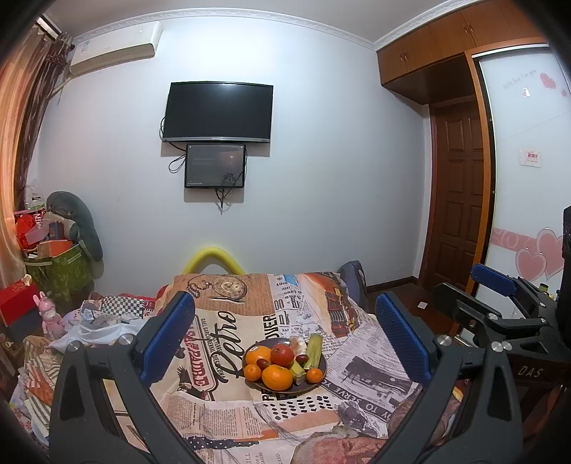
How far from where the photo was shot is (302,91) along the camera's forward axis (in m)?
1.440

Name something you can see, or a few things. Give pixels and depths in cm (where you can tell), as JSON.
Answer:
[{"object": "wooden door", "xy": [458, 213], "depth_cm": 163.0}, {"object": "pink toy", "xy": [49, 315]}, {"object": "newspaper-print cloth", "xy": [228, 332], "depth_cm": 55.4}, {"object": "TV", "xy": [217, 112], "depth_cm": 124.1}, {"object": "red tomato", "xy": [281, 354], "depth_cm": 39.6}, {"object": "dark plate", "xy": [319, 384], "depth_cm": 38.7}]

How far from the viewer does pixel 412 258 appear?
2.152 m

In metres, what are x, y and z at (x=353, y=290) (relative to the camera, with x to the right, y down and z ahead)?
(0.521, 0.466, 1.598)

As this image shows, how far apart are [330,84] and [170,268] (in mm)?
1885

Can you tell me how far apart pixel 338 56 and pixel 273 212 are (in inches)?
59.38

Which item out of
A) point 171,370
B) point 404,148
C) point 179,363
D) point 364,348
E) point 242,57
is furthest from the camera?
point 404,148

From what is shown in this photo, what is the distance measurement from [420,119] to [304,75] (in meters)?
1.387

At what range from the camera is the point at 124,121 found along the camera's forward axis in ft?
3.578

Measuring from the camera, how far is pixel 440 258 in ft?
6.099

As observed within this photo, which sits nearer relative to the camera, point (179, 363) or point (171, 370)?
point (171, 370)

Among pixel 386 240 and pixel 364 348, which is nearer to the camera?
pixel 364 348

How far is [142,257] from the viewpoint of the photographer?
4.307 feet

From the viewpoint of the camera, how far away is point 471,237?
1.482 m

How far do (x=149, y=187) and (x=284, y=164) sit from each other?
0.961 metres

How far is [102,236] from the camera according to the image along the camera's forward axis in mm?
1177

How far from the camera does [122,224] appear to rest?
1.226 meters

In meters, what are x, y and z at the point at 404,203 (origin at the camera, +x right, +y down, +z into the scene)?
(1.170, -0.261, 1.945)
